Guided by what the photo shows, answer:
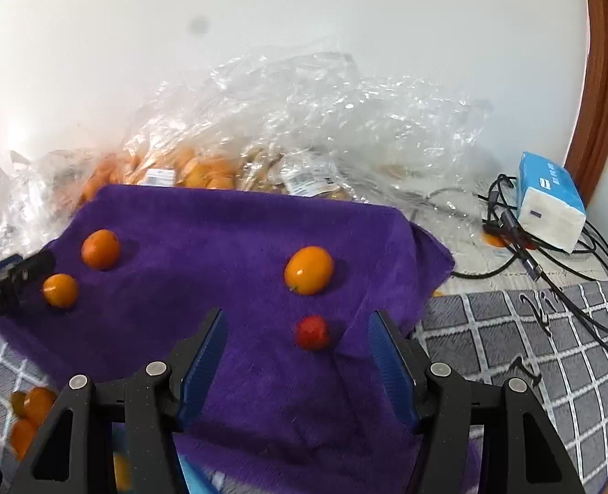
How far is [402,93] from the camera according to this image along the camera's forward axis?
243mm

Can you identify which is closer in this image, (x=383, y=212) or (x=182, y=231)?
(x=383, y=212)

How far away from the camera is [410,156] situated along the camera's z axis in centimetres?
28.9

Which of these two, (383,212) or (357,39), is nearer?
(383,212)

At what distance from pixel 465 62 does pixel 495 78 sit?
53 millimetres

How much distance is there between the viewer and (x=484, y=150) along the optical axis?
1.115 ft

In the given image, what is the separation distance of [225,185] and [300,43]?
19.9cm

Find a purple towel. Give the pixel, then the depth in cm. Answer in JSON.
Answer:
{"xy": [211, 250], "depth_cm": 24.1}

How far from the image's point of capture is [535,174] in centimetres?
24.7

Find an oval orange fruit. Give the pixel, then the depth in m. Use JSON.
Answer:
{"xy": [60, 290], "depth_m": 0.176}

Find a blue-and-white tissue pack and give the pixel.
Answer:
[550, 207]

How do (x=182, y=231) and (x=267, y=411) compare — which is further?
(x=182, y=231)

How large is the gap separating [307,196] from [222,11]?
26.7 centimetres

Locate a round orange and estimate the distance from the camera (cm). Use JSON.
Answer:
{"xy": [100, 249], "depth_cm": 21.1}

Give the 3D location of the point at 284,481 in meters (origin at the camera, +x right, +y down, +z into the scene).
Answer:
(-0.008, 0.102, 0.091)

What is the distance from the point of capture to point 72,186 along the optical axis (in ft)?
0.90

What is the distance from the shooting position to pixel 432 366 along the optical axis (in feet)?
0.24

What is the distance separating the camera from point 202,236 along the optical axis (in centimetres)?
25.4

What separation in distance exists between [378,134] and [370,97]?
42 mm

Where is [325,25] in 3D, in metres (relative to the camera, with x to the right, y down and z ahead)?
(0.028, -0.265, 0.260)

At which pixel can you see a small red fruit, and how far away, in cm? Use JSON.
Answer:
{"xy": [312, 333], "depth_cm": 16.2}

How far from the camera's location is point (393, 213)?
221 mm
